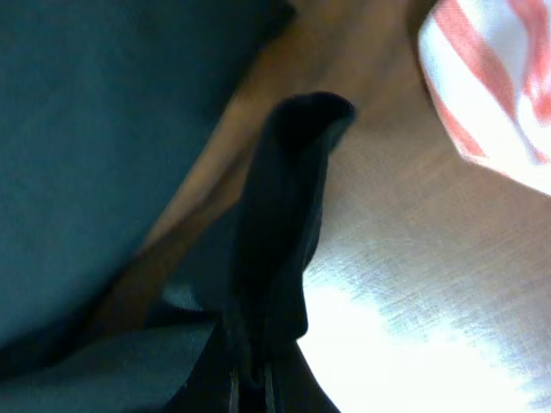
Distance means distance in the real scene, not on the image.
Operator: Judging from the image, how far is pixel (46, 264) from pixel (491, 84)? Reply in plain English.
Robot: It comes to 22.8 cm.
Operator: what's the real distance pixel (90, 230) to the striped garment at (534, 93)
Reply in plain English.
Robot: Roughly 19.9 cm.
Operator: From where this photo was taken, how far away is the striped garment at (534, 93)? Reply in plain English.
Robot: Close to 11.1 cm.
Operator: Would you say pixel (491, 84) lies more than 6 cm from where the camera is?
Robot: Yes.
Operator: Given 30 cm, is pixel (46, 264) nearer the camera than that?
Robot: Yes.
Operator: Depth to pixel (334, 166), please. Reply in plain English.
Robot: Around 16.2 cm.
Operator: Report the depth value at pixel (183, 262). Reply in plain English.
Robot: Depth: 18.8 cm.
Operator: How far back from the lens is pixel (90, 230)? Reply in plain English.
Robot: 19.4 cm, roughly.
